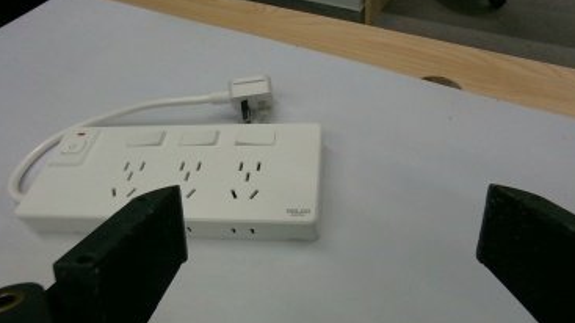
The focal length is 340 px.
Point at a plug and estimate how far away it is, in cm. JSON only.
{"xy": [249, 90], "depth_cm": 27.7}
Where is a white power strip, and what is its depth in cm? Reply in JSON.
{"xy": [243, 168], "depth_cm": 23.7}
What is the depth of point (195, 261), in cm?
22.7
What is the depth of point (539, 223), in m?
0.077
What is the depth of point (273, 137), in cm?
25.2
